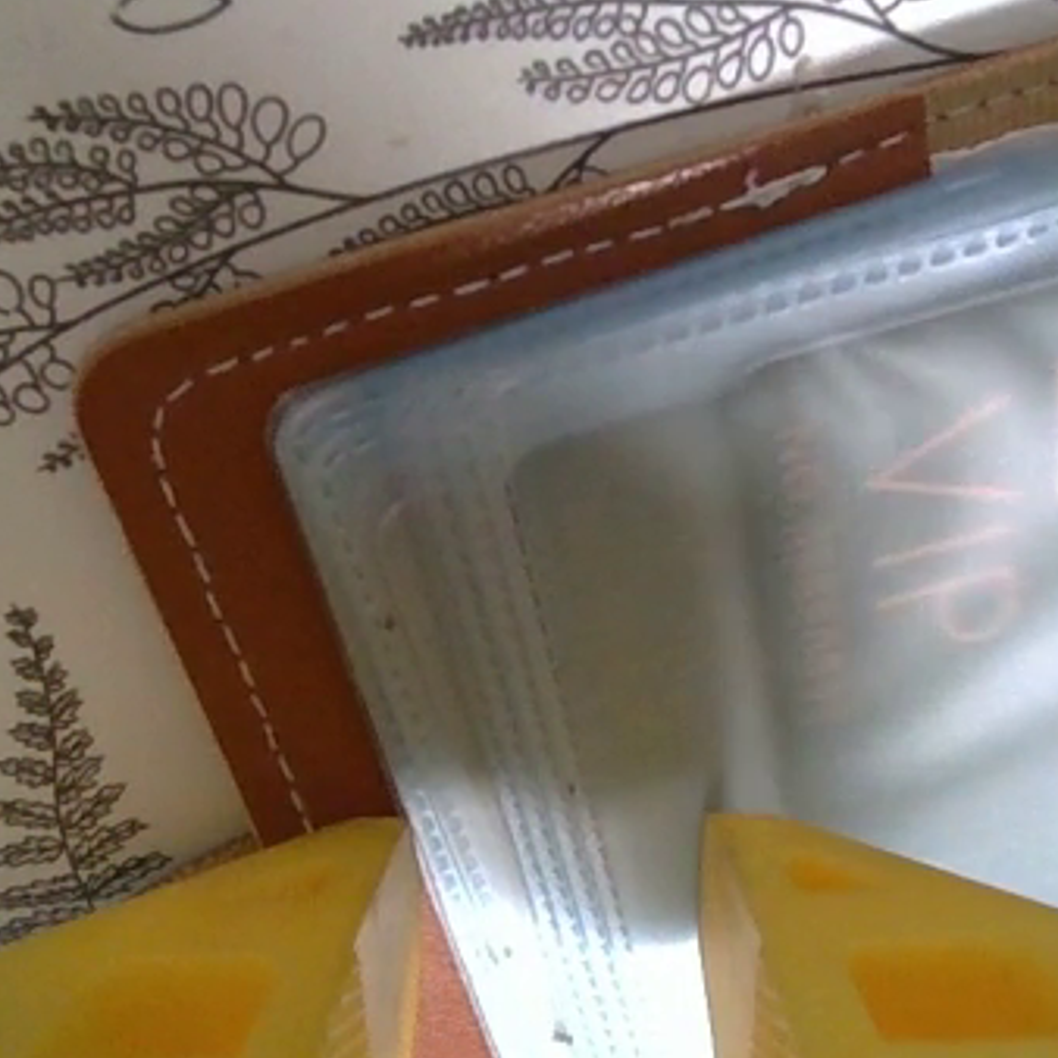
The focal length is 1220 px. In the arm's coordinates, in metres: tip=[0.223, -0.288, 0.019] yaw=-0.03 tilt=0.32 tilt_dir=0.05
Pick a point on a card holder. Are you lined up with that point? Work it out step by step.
Card holder: at (226, 496)
Where the gripper would land: (556, 867)
Offset right in the picture ≈ -0.020 m
Offset up in the picture ≈ 0.034 m
Picture right, in the arm's axes = (cos(yaw), sin(yaw)) = (cos(-0.03), sin(-0.03)) = (1.000, -0.030)
Picture up, in the arm's axes = (-sin(yaw), cos(yaw)) = (0.030, 1.000)
Move = offset right * picture right + offset up * picture up = -0.020 * (1.000, -0.030) + 0.034 * (0.030, 1.000) = (-0.019, 0.035) m
New position = tip + move = (0.223, -0.288) + (-0.019, 0.035) = (0.204, -0.253) m
Length of the move = sqrt((-0.019)^2 + 0.035^2) = 0.040 m
Lined up (within 0.02 m)? 0.040 >= 0.02, so no
